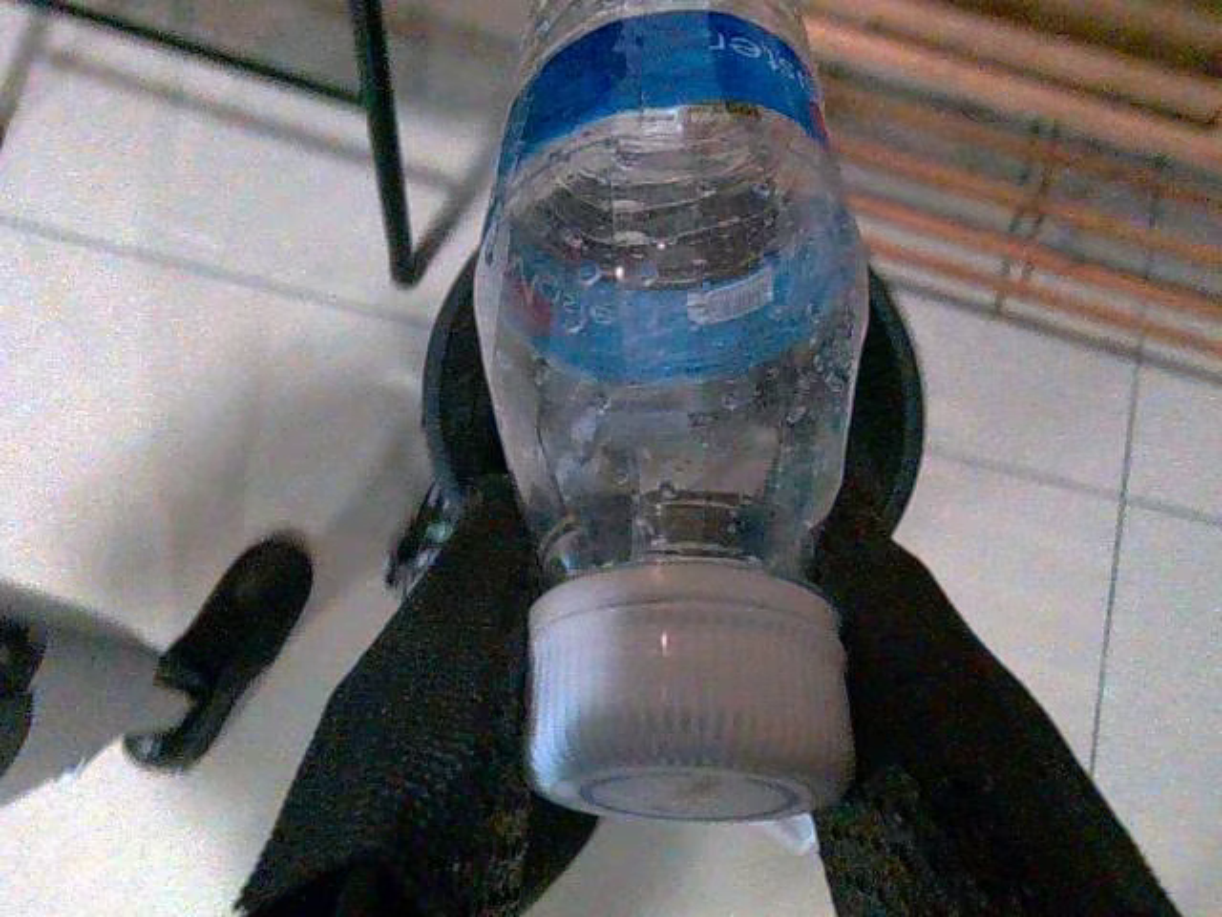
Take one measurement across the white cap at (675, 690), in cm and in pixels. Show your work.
Real span ≈ 2.7 cm
Edges: (529, 690), (846, 690)
Apparent span = 846 - 529 = 317 px
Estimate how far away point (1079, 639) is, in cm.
62.7
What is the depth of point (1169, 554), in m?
0.64
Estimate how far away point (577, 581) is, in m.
0.07
